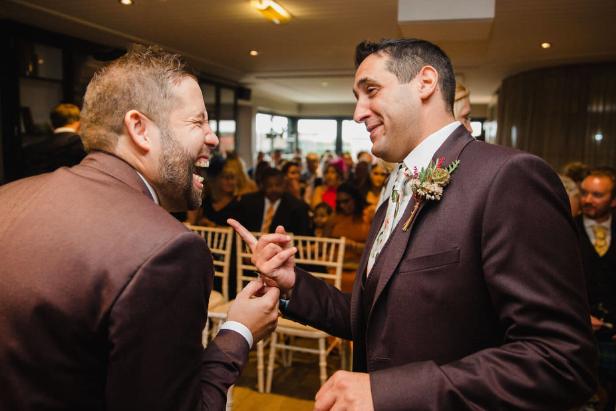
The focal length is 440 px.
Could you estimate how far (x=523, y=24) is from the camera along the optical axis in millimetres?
5354

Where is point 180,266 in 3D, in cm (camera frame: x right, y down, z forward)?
(-24, 11, 82)

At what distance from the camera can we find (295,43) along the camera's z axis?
6.56 m

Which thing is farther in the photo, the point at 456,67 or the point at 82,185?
the point at 456,67

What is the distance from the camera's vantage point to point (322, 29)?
5716mm

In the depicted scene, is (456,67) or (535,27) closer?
(535,27)

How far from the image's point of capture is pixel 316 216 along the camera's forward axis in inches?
181

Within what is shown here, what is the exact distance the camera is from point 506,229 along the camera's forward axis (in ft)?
3.04

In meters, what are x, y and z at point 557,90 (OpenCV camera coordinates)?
(4.69, -2.17, 8.37)

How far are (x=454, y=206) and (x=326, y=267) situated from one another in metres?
2.98

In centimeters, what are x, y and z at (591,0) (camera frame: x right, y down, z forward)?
(284, -206, 448)

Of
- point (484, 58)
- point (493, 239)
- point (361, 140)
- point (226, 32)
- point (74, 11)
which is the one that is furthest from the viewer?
point (361, 140)

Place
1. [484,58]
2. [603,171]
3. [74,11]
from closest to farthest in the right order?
[603,171], [74,11], [484,58]

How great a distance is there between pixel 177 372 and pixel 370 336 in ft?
1.70

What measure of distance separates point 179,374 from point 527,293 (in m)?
0.70

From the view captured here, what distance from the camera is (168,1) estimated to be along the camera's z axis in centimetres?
463

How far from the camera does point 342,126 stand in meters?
16.6

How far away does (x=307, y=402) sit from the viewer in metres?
3.15

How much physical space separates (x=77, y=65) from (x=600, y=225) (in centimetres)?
650

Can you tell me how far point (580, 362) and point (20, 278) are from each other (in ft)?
3.55

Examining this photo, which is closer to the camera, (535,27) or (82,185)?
(82,185)

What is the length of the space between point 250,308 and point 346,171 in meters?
8.47

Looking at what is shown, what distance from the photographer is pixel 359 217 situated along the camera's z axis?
14.7 feet
